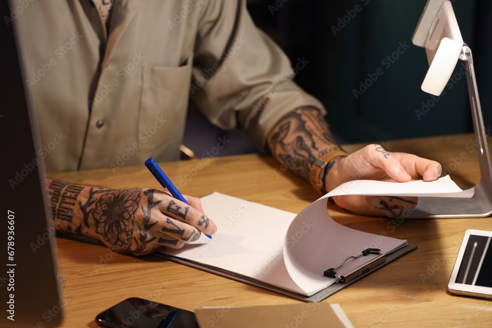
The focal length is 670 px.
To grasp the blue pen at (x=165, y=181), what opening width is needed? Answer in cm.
It's about 1.2 cm across.
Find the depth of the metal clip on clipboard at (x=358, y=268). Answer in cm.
Roughly 77.7 cm.
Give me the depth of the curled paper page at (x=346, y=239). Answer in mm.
Around 852 mm.
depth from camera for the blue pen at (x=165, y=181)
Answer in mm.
It's roughly 851 mm from the lens.
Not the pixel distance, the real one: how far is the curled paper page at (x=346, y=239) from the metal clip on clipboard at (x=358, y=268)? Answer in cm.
Just about 8.0 cm.
